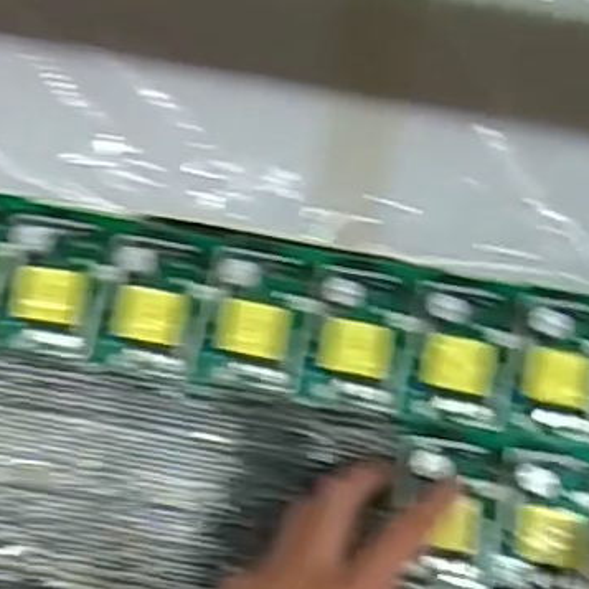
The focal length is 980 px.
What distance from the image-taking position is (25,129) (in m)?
0.62

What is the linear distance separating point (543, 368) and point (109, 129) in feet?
1.00

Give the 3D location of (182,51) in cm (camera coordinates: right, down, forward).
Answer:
(-7.2, -15.5, 62.8)

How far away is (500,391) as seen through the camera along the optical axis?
54.0 centimetres

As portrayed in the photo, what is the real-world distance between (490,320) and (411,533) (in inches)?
5.40

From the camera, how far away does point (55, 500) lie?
53.8cm

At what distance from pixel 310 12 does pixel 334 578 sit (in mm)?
345

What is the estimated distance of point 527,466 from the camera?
52.6cm

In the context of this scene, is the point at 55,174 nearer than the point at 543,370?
No

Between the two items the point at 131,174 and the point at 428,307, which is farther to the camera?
the point at 131,174

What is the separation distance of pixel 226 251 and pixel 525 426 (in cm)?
19.3

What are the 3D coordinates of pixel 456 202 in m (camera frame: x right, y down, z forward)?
(0.100, -0.057, 0.612)

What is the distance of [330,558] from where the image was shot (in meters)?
0.46

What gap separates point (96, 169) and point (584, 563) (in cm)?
36.9

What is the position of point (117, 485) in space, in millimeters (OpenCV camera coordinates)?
(-99, 108, 544)

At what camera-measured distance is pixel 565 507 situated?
0.53 m

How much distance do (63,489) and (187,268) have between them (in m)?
0.14

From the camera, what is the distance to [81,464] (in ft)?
1.78

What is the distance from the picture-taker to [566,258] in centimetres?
61.1

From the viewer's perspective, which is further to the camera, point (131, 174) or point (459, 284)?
point (131, 174)

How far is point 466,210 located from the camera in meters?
0.61
